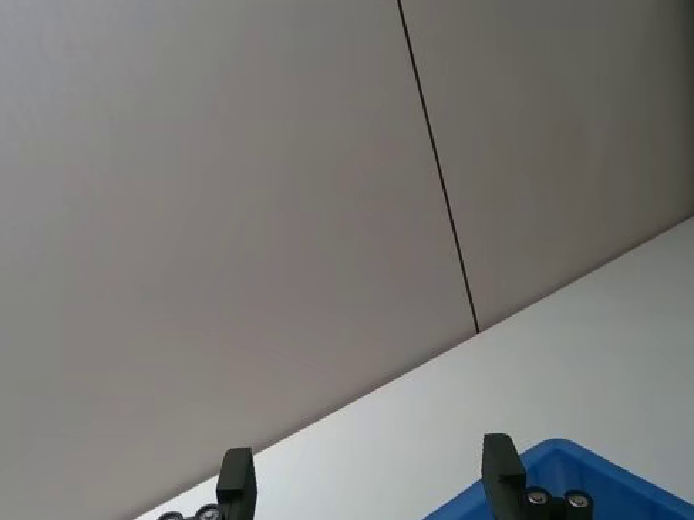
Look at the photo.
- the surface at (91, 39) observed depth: 44.5 centimetres
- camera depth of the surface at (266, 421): 55.6 centimetres
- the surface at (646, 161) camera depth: 75.1 centimetres
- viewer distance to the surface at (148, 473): 50.6 centimetres
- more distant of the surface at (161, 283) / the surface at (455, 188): The surface at (455, 188)
